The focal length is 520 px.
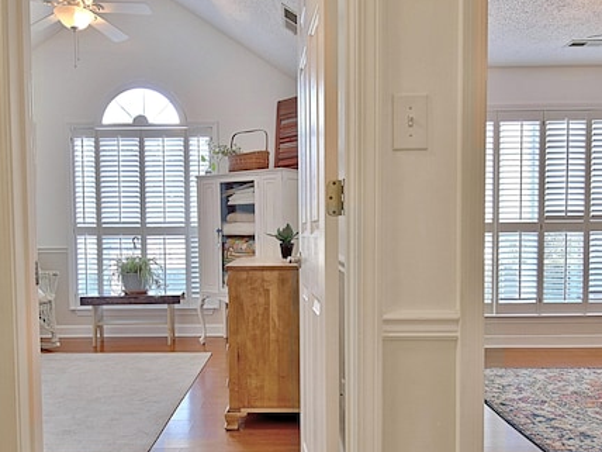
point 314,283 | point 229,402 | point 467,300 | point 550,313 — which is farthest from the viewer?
point 550,313

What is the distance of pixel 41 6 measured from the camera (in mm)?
5160

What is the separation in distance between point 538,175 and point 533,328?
4.89 feet

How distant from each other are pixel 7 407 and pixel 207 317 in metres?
4.42

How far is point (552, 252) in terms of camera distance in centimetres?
504

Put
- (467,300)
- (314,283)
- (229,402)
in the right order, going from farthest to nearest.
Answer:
(229,402), (314,283), (467,300)

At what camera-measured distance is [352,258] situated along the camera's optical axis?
4.17ft

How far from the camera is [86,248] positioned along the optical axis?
5662 mm

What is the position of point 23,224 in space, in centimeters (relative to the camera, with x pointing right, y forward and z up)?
(-70, 133, 0)

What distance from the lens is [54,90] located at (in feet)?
18.6

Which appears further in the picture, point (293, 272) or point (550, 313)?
point (550, 313)

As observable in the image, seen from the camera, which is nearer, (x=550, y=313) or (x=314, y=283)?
(x=314, y=283)

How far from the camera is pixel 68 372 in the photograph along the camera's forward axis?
416 centimetres

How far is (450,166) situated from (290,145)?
13.3 ft

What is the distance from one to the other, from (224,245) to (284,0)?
7.50 ft

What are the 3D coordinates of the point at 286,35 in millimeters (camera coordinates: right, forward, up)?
(-127, 4619, 1631)

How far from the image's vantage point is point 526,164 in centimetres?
505

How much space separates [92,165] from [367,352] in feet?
16.8

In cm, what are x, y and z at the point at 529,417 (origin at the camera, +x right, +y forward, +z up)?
(140, 311, -117)

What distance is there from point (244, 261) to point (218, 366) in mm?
1554

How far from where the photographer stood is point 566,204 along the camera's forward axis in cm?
504

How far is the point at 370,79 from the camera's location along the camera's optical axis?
1256 mm
